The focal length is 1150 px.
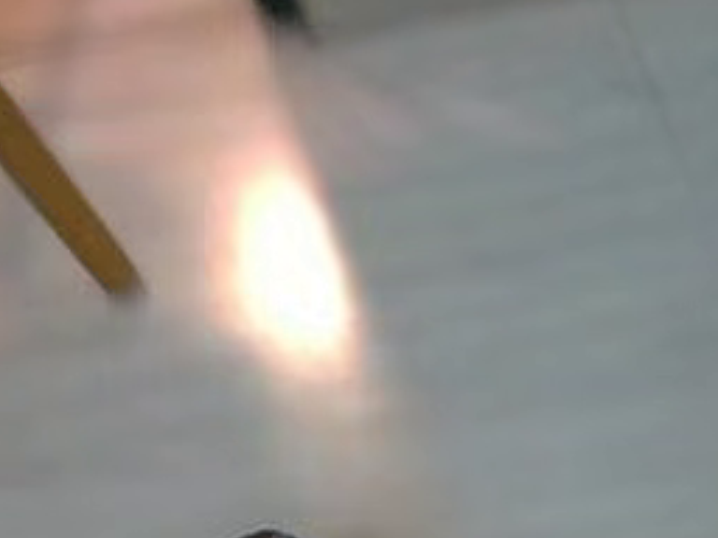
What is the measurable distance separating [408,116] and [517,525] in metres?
0.337

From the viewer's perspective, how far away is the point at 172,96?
0.883 m

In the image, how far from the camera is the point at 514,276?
2.492 feet

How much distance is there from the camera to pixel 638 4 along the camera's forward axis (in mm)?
878

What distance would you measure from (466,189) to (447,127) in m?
0.056

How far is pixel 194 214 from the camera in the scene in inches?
32.14

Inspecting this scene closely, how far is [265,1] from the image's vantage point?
893mm

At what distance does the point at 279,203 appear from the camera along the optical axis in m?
0.813

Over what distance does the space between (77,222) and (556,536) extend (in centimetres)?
34.5

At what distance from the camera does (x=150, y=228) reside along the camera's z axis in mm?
813

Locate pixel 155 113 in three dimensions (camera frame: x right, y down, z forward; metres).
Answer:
(-0.139, -0.107, 0.876)

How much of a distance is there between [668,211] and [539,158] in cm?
9.9

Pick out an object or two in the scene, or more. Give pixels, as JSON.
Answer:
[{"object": "wooden floor", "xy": [565, 318]}]

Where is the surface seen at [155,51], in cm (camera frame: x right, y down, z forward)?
(-14.3, -15.6, 91.3)

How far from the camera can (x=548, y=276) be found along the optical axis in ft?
2.484
